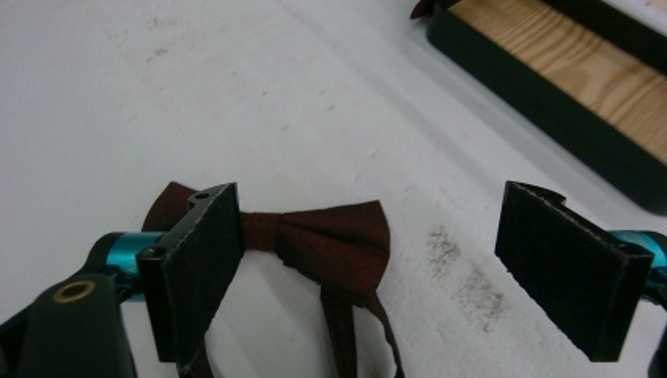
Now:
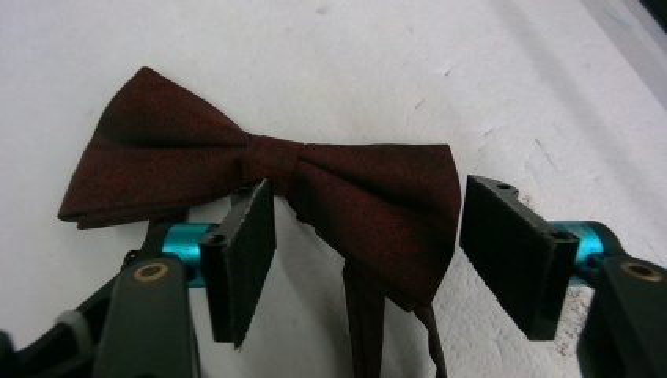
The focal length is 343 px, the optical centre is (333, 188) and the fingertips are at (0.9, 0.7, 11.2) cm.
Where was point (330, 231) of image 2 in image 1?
[305, 265]
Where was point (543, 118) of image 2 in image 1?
[442, 173]
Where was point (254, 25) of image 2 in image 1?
[240, 144]
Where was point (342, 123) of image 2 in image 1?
[306, 198]
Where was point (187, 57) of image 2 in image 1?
[199, 171]
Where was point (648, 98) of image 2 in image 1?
[510, 149]
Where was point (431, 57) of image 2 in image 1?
[360, 146]
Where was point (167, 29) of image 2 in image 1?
[183, 156]
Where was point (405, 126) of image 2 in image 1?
[349, 193]
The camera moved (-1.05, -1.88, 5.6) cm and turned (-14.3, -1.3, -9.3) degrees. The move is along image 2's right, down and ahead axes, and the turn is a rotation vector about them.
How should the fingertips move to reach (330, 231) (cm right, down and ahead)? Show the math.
In image 1: (305, 265)
Lens distortion: small
Corrected for the turn = (305, 265) rotated by (14.3, 1.3, 9.3) degrees = (308, 174)
Disparity in y = 174 - 231 = -57 px
Pixels from centre = 174 - 188 = -14 px
Depth = (focal length × move down - pixels from centre × move ahead) / disparity = (343 × (-1.88) - (-14) × 5.6) / (-57) = (-644.84 - (-78.4)) / (-57) = -566.44 / (-57) = 9.9 cm
Right of the camera = (x - centre x) × depth / focal length = (330 - 333) × 9.9 / 343 = -0.1 cm
Down from the camera = (y - centre y) × depth / focal length = (231 - 188) × 9.9 / 343 = 1.2 cm
Offset = (right, down, depth) - fingertips = (-0.1, 1.2, 9.9) - (0.9, 0.7, 11.2) = (-1.0, 0.5, -1.3) cm
Between the fingers? yes
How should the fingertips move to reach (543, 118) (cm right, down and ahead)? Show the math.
In image 1: (442, 173)
Lens distortion: small
Corrected for the turn = (442, 173) rotated by (14.3, 1.3, 9.3) degrees = (463, 104)
Disparity in x = 463 - 543 = -80 px
Pixels from centre = 463 - 333 = 130 px
Depth = (focal length × move right - pixels from centre × move ahead) / disparity = (343 × (-1.05) - 130 × 5.6) / (-80) = (-360.15 - 728) / (-80) = -1088.15 / (-80) = 13.6 cm
Right of the camera = (x - centre x) × depth / focal length = (543 - 333) × 13.6 / 343 = 8.3 cm
Down from the camera = (y - centre y) × depth / focal length = (118 - 188) × 13.6 / 343 = -2.8 cm
Offset = (right, down, depth) - fingertips = (8.3, -2.8, 13.6) - (0.9, 0.7, 11.2) = (7.4, -3.5, 2.4) cm
Between the fingers? no
